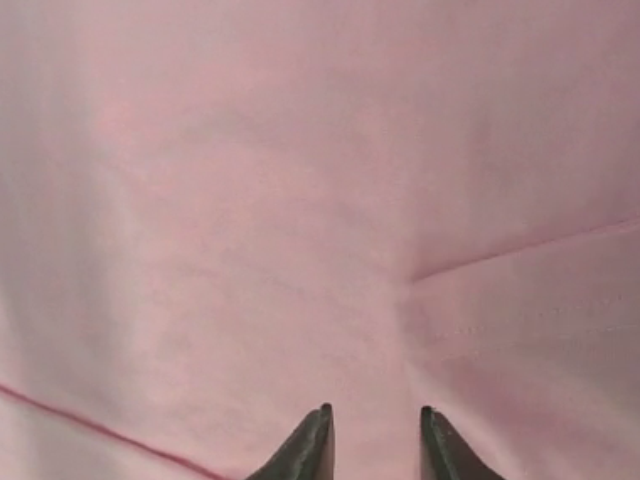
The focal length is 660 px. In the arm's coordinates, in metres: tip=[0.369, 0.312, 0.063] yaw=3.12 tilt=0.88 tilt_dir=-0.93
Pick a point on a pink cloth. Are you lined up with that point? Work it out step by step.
Pink cloth: pixel (580, 191)
Where the gripper would land if lowered straight down: (472, 382)
Gap right in the image ≈ 0.029 m
Gap up in the image ≈ 0.052 m
Image right, in the arm's axes = (cos(yaw), sin(yaw)) = (cos(3.12), sin(3.12)) = (-1.000, 0.022)
Image up, in the arm's axes = (-sin(yaw), cos(yaw)) = (-0.022, -1.000)
Move = gap right · image right + gap up · image up = 0.029 · (-1.000, 0.022) + 0.052 · (-0.022, -1.000) = (-0.030, -0.051) m
Goal = tip + move = (0.369, 0.312) + (-0.030, -0.051) = (0.339, 0.261) m
Length of the move = √((-0.030)² + (-0.051)²) = 0.059 m
Lined up (within 0.02 m)? 0.059 ≥ 0.02, so no
